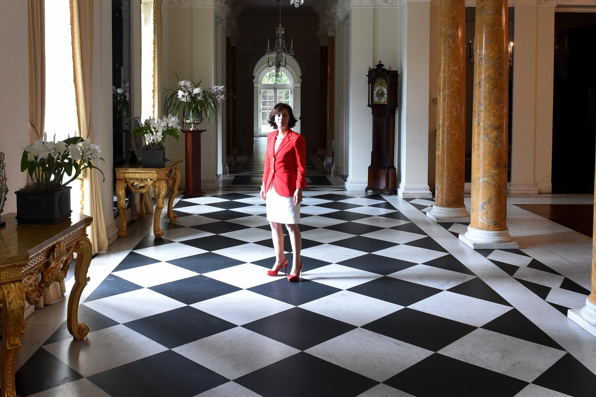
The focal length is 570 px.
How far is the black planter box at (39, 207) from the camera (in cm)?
368.4
